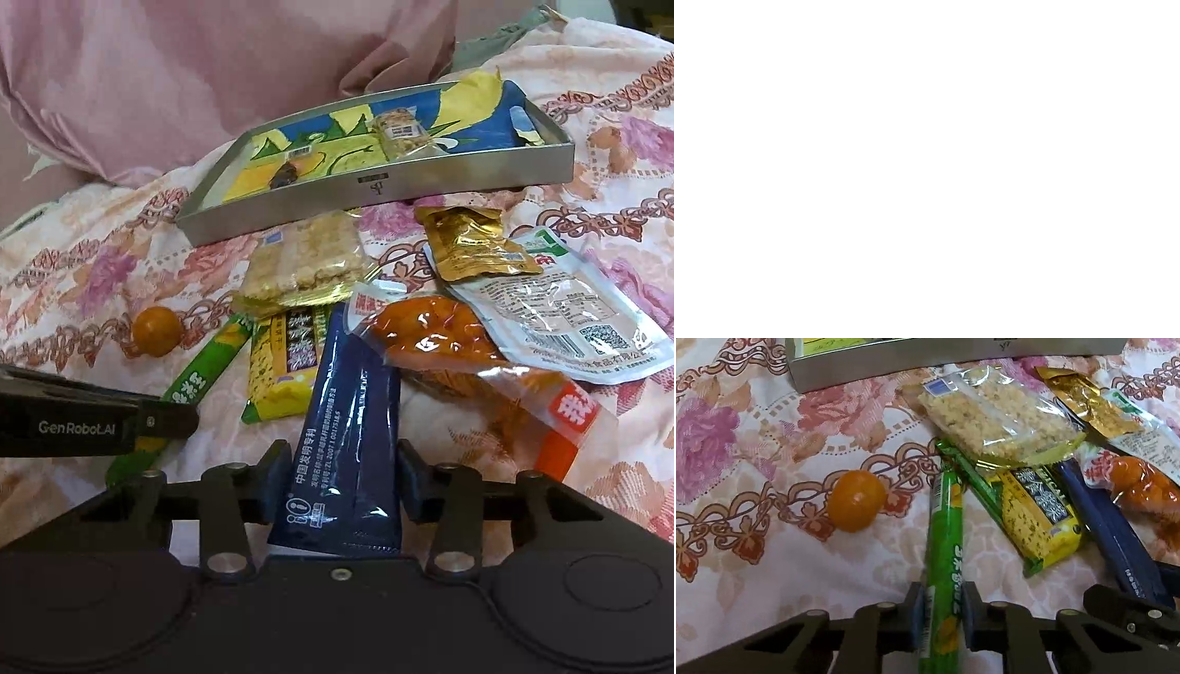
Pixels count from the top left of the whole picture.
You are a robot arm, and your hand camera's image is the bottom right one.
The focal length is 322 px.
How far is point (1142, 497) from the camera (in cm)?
17.8
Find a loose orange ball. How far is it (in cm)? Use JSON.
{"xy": [856, 500], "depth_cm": 16.6}
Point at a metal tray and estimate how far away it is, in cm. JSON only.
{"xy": [1026, 348], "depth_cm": 27.0}
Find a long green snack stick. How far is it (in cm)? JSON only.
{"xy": [946, 543], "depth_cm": 16.7}
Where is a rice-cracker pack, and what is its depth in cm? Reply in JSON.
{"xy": [995, 422], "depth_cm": 19.7}
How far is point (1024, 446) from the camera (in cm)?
18.7
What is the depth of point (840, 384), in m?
0.247
